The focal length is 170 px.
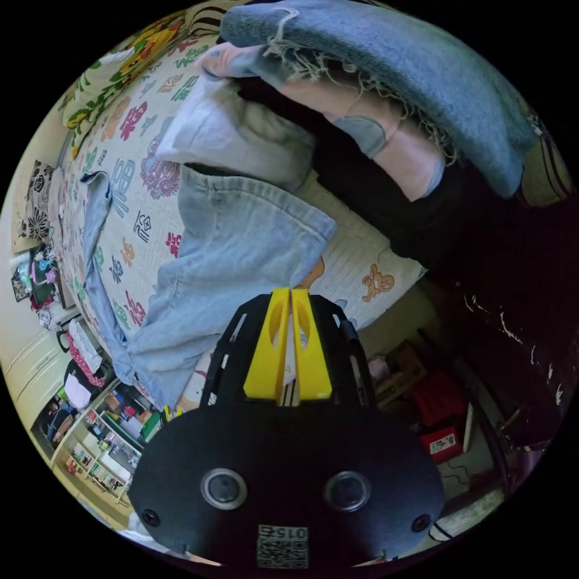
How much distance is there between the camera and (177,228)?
26.0 centimetres

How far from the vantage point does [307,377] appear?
0.214 feet

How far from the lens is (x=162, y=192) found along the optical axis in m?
0.237

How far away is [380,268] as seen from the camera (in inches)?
9.28

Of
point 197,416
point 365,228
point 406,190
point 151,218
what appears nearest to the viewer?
point 197,416

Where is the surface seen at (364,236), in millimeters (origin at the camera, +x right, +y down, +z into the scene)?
(110, -81, 222)

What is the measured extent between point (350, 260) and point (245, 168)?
186mm

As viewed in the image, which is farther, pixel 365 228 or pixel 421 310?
pixel 421 310

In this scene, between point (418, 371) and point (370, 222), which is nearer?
point (370, 222)

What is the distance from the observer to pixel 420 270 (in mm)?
234

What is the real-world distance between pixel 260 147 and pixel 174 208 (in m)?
0.208

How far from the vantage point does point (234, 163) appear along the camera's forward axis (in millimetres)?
148

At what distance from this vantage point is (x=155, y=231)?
27.0 cm

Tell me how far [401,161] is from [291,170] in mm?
136

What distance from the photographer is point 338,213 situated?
21.6 cm

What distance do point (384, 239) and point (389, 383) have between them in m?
0.801

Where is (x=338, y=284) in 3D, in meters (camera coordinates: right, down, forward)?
(0.076, -0.014, 0.253)

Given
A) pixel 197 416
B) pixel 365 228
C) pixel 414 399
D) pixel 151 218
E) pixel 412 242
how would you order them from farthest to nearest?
pixel 414 399, pixel 151 218, pixel 365 228, pixel 412 242, pixel 197 416

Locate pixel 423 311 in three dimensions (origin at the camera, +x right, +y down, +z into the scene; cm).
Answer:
(69.6, 9.3, 70.4)

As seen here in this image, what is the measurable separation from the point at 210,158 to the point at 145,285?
350 millimetres

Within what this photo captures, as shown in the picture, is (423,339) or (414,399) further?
(423,339)

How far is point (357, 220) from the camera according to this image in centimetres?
21.5

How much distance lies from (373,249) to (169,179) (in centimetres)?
37.7
